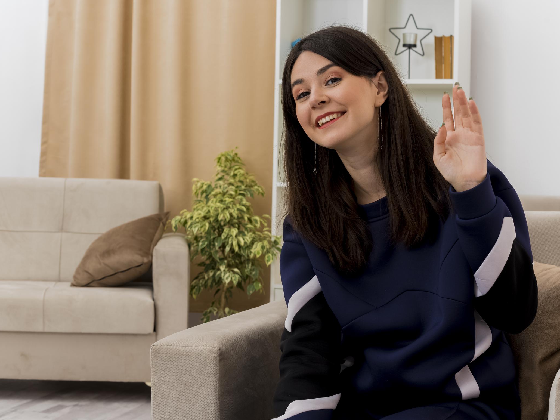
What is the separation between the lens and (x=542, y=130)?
3.17 metres

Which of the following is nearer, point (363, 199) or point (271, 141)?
point (363, 199)

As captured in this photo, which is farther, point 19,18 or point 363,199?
point 19,18

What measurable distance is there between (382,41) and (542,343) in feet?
8.19

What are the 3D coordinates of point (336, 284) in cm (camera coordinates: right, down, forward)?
(11, 14, 113)

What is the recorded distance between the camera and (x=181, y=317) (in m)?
2.51

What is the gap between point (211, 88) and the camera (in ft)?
11.8

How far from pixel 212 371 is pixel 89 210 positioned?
2.18m

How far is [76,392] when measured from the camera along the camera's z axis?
2682mm

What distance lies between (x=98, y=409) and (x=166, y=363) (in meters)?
1.52

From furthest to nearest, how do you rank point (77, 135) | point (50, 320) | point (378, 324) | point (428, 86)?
point (77, 135) → point (428, 86) → point (50, 320) → point (378, 324)

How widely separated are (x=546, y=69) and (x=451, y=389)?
2676mm

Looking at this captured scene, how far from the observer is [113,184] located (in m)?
3.11

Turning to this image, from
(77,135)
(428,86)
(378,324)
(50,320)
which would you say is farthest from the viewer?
(77,135)

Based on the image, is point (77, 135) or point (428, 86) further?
point (77, 135)

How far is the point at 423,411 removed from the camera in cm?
97

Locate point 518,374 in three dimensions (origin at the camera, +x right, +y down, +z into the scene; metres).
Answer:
(0.47, 0.32, 1.14)

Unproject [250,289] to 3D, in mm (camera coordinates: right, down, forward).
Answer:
(-159, 423, 3146)

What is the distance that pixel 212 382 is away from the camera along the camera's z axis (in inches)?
42.5

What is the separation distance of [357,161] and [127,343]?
167 centimetres

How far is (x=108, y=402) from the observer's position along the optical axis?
2522 millimetres

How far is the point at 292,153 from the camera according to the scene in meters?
1.30

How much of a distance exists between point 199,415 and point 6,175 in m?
3.27
